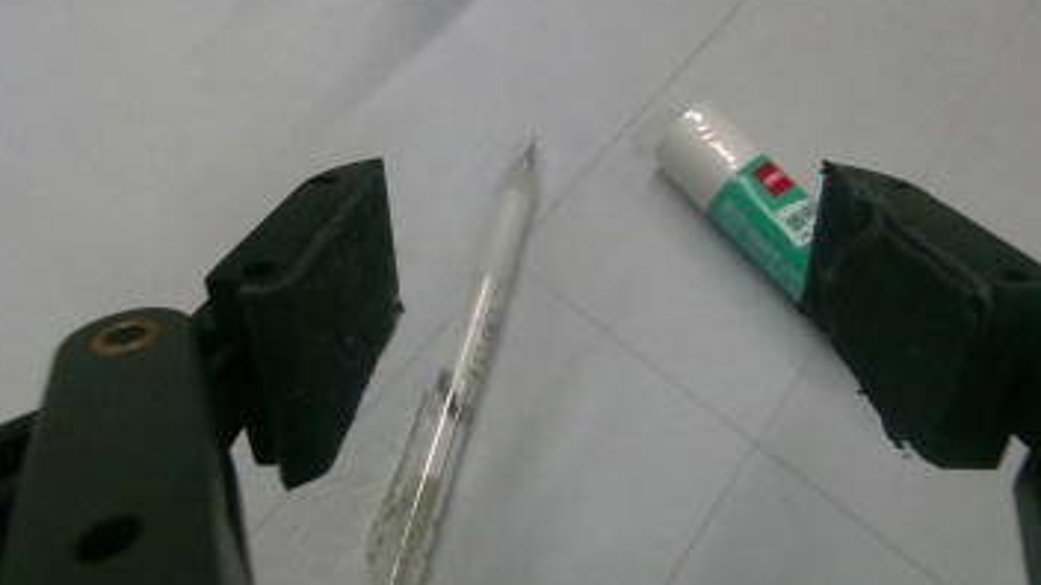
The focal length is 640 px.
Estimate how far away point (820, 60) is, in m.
0.24
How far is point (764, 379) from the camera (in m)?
0.19
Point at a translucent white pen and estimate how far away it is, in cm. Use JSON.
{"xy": [403, 530], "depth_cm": 17.0}
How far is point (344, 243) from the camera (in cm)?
9.1
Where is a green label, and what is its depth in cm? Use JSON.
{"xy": [761, 208], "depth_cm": 18.7}
